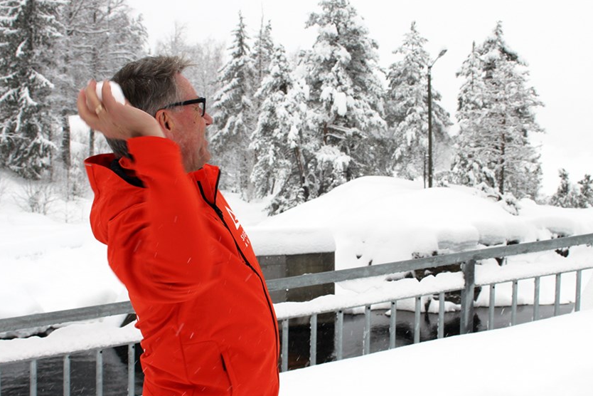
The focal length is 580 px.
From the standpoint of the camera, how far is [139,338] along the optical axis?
312 centimetres

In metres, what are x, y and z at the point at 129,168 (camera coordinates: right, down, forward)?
(-0.39, -0.07, 1.37)

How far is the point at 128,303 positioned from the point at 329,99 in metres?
27.0

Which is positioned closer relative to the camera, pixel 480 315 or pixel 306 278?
pixel 306 278

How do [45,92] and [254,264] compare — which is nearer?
[254,264]

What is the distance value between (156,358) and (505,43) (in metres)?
35.4

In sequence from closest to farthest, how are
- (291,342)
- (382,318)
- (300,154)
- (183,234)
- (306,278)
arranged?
(183,234) → (306,278) → (291,342) → (382,318) → (300,154)

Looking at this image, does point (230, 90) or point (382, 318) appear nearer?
point (382, 318)

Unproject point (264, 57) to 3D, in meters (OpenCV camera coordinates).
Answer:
(-2.14, -9.59, 39.94)

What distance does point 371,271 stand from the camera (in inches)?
147

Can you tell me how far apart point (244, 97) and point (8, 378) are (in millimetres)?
29757

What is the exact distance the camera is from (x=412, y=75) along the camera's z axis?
37.9 metres

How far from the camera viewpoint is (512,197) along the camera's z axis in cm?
2329

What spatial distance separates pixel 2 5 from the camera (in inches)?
1238

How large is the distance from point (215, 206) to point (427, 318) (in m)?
8.71

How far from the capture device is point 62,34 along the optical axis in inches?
1287

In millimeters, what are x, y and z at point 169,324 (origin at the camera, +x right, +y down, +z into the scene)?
(-317, 316, 1449)

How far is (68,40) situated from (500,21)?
24.6 metres

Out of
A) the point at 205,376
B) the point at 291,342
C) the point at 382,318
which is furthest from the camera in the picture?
the point at 382,318

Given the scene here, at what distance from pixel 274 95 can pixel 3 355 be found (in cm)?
2727

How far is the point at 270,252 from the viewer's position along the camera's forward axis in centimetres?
798

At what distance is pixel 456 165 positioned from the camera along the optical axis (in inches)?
1298

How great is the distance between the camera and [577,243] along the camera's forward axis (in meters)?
4.75
